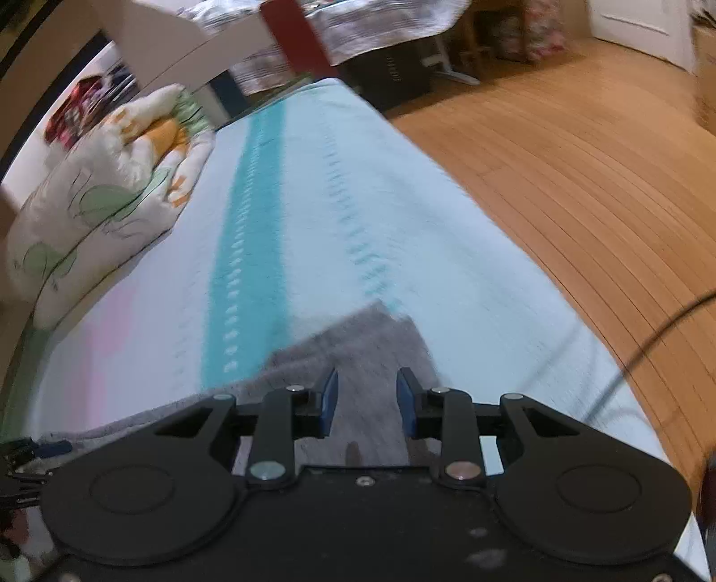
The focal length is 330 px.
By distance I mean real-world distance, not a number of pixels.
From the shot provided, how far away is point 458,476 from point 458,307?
166 mm

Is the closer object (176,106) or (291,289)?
(291,289)

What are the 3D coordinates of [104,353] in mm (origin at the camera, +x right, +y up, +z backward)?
(-338, -68, -332)

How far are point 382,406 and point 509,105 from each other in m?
1.377

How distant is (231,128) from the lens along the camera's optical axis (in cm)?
79.5

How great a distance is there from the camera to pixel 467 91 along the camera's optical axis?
4.191 feet

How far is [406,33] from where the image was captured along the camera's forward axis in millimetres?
981

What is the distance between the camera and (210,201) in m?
0.492

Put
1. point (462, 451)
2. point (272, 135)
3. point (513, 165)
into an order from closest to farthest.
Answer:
1. point (462, 451)
2. point (272, 135)
3. point (513, 165)

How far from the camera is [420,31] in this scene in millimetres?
979

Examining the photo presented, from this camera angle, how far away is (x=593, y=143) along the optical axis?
0.806 metres

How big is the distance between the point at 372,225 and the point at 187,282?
0.232 meters

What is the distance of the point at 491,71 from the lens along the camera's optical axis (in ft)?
4.498

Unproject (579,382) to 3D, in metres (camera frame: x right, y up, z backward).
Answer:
(0.119, -0.045, -0.154)

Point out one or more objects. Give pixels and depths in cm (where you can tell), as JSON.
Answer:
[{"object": "pants", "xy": [372, 349]}, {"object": "black cable", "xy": [649, 340]}, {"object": "wooden floor", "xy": [582, 179], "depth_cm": 73.9}]

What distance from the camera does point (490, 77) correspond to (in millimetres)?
1315

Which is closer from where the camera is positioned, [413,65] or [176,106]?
[176,106]

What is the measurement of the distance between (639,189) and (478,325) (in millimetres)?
871
